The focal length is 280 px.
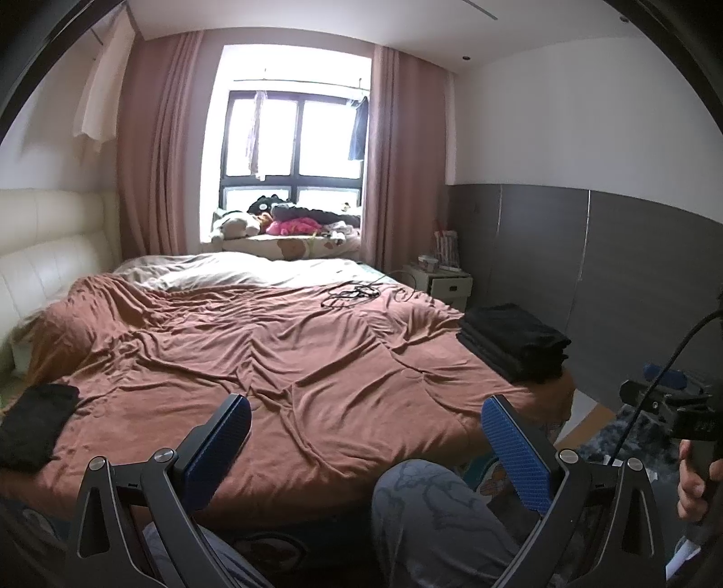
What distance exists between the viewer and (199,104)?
126.2 centimetres

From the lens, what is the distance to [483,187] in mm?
1797

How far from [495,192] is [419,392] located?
5.642 ft

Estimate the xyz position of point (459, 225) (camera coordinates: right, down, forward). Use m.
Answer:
(0.758, -0.690, 2.080)

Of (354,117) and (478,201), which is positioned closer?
(478,201)

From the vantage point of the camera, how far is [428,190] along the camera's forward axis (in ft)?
6.695

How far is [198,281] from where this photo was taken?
3.750ft

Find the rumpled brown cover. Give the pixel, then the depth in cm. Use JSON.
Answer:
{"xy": [271, 353], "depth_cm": 72.3}

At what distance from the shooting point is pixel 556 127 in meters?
1.123

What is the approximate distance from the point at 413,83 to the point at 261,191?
5.522 ft

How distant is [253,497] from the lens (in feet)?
1.019

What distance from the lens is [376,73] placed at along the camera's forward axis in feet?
5.057

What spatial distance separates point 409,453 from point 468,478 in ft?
0.768

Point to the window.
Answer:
[294, 136]

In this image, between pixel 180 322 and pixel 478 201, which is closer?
pixel 180 322

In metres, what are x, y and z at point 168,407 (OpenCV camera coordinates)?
(-0.413, 0.200, 0.463)

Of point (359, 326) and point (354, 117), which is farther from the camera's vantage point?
point (354, 117)

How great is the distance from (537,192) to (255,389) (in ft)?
5.932

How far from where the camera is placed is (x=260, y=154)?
2107 mm
